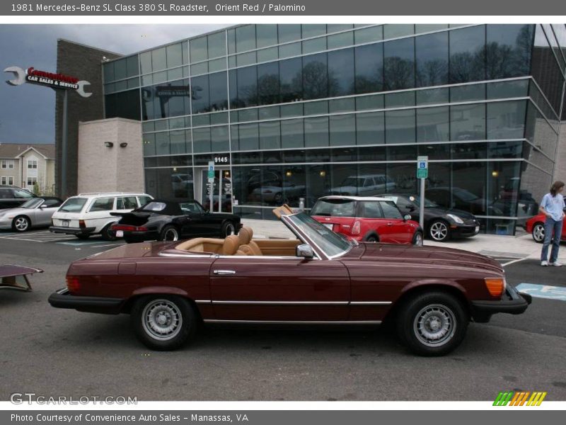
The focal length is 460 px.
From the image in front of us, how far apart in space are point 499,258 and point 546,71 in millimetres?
10001

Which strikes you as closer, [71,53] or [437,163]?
[437,163]

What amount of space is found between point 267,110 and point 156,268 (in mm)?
17689

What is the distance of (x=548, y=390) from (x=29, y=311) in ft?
19.9

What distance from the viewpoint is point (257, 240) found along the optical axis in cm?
555

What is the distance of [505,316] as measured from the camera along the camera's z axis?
19.1 ft

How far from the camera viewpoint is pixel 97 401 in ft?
11.6

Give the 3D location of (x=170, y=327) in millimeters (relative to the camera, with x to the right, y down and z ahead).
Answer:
(-1119, 1140, 4547)

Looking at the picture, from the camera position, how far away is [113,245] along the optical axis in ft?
42.8

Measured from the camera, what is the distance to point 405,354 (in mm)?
4441

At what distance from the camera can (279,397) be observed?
357cm

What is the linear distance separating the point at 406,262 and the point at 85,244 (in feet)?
37.9

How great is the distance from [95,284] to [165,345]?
92 centimetres

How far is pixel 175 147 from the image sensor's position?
2545cm

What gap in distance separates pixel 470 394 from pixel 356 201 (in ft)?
21.4

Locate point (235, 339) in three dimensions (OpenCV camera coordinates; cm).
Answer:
(-51, 137, 494)

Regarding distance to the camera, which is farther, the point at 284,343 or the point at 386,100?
the point at 386,100

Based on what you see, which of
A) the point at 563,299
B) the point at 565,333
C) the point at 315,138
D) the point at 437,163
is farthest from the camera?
the point at 315,138

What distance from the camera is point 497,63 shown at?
15477mm

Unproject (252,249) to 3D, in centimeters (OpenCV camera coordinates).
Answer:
(-34, 41, 502)

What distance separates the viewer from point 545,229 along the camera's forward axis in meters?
9.53

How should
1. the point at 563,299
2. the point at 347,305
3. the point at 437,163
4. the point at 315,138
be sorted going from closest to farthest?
the point at 347,305 < the point at 563,299 < the point at 437,163 < the point at 315,138

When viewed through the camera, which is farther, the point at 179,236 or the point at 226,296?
the point at 179,236
